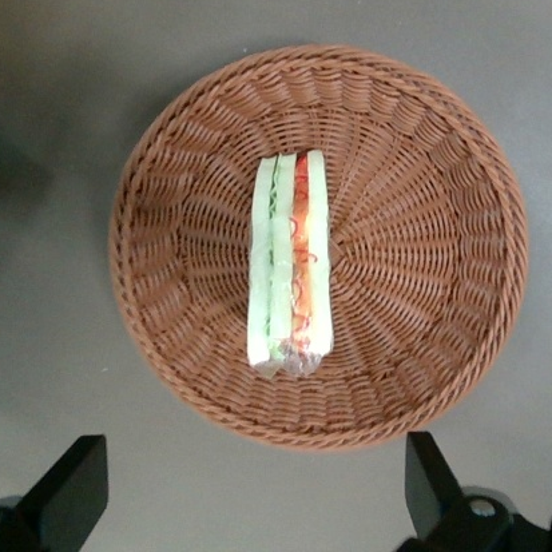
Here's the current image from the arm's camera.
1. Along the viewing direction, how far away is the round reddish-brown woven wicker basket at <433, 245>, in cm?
About 39.8 cm
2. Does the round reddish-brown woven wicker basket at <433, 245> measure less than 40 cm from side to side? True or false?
True
